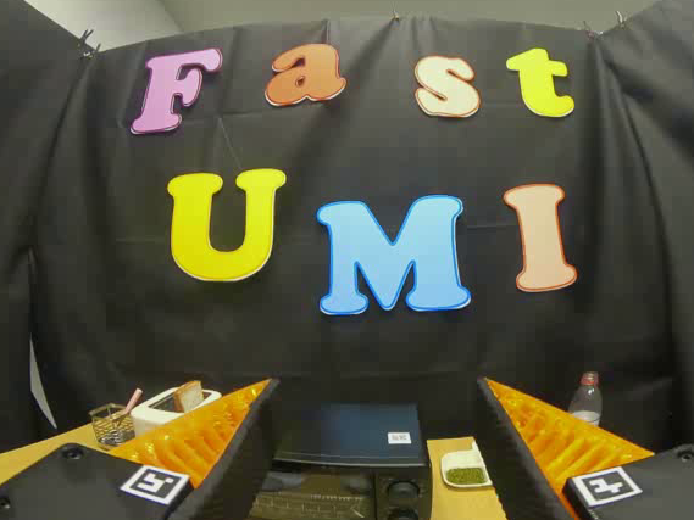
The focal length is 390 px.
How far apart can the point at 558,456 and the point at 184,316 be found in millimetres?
924

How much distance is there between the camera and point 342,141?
2.994ft

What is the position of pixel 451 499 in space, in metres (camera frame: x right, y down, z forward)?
(0.153, 0.461, 0.510)

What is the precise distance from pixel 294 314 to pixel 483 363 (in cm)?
44.9

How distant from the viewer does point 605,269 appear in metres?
0.801

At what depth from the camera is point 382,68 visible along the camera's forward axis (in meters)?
0.930

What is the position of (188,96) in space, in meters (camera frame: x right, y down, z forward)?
(-0.459, -0.504, 0.945)

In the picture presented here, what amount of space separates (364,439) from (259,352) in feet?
1.440

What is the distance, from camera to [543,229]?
2.781 ft

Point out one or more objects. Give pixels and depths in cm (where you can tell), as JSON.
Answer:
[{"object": "bottle", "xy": [586, 400], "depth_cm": 54.2}, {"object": "glass holder", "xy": [112, 424]}, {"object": "black toaster oven", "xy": [344, 484]}, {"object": "white container", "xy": [172, 404]}]

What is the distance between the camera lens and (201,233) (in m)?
0.900

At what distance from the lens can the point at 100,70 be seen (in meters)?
0.952

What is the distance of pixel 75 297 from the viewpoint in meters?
0.884

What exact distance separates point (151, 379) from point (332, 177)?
745 millimetres

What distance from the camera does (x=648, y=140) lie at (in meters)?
0.767
